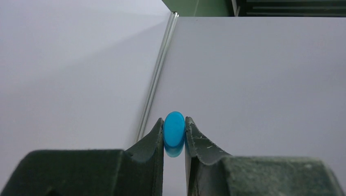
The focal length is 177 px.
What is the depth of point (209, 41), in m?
0.869
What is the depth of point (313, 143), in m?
0.628
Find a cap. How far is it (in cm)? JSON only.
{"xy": [174, 130], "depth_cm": 11.7}
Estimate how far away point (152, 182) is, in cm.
8.3
